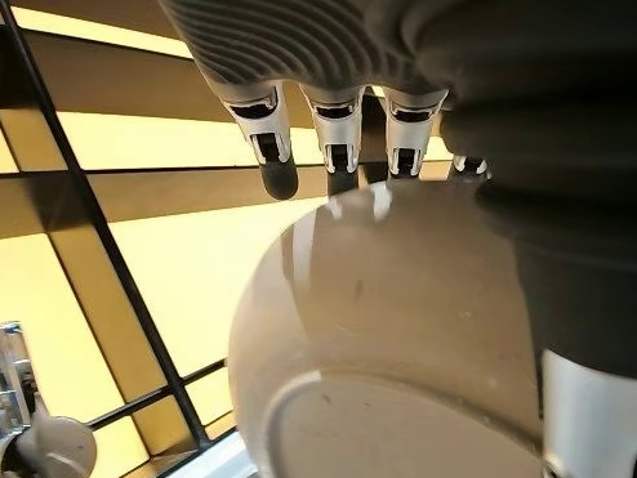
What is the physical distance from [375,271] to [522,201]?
0.059m

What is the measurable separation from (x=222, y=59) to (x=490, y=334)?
8.6 cm

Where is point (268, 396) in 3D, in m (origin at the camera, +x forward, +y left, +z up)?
(0.139, 0.017, -0.055)

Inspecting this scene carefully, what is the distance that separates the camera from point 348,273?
0.118 metres

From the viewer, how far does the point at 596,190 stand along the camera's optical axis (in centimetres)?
5.0

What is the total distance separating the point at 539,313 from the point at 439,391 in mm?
47

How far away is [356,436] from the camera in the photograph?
0.127 m

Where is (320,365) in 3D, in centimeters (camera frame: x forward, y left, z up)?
(11.9, -0.1, -3.8)

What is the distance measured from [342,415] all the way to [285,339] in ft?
0.101

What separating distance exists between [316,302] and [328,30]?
0.073m

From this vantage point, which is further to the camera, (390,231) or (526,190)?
(390,231)

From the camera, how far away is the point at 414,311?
104 millimetres

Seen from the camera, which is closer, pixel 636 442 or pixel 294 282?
pixel 636 442

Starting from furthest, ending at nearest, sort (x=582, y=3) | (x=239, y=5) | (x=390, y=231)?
(x=390, y=231) > (x=239, y=5) > (x=582, y=3)

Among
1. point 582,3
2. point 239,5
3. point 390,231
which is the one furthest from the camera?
point 390,231

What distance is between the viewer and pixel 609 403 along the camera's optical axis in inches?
2.19

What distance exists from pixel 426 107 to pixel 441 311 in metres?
0.065

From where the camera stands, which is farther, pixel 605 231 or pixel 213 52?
pixel 213 52

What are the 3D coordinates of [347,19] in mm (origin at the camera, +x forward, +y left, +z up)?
(76, -5, 38)

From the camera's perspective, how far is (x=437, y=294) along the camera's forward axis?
101 mm

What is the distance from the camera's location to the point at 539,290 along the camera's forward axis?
6.0 cm

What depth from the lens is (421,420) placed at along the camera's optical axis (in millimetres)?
108

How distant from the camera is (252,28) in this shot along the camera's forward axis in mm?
82
